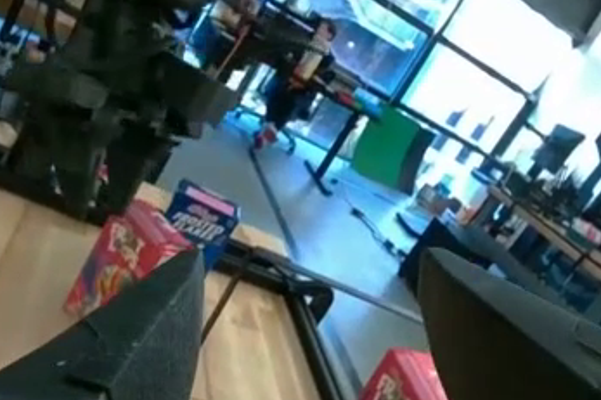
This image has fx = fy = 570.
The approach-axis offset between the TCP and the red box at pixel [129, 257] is 32.8 cm.
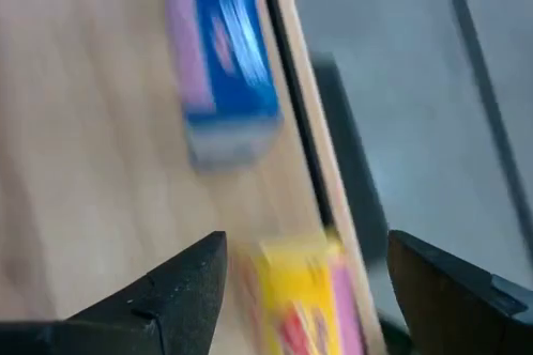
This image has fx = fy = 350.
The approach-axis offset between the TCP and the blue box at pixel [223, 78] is 5.7 cm.
